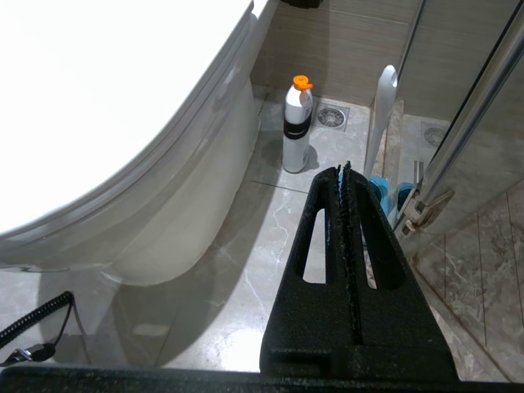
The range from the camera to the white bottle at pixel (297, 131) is 0.688 m.
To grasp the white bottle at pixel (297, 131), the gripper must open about 0.057 m.
